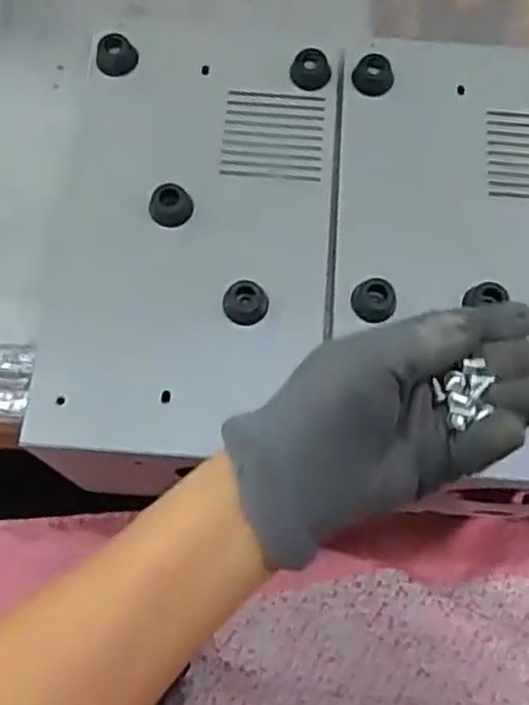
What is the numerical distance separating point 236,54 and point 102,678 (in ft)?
1.19

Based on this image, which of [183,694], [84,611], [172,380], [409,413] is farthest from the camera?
[183,694]

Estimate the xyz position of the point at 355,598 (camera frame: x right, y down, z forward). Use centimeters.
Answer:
(6.4, 17.2, 52.7)

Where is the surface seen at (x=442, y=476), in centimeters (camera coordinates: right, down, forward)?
(7.7, 5.4, 32.3)

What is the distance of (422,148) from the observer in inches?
17.53

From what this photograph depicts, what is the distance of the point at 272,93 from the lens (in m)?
0.46

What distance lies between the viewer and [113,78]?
1.503 feet

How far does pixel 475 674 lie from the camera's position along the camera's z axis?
1.614ft

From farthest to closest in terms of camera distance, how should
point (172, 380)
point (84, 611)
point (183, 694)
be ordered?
1. point (183, 694)
2. point (172, 380)
3. point (84, 611)

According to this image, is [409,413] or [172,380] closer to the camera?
[409,413]

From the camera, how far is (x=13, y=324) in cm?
42.5

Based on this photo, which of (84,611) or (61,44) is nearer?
(84,611)

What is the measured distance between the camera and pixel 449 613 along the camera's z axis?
502mm

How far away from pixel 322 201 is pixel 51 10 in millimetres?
227

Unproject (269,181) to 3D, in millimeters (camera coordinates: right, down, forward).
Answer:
(3, -100, 437)

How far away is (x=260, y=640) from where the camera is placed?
53.2 centimetres

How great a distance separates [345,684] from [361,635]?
0.108 ft

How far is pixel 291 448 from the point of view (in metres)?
0.29

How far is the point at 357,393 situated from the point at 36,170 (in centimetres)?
26.0

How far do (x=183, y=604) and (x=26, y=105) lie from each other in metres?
0.32

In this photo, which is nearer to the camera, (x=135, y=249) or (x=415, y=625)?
(x=135, y=249)

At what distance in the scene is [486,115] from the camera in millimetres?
449

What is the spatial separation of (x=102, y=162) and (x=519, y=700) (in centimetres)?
42.4
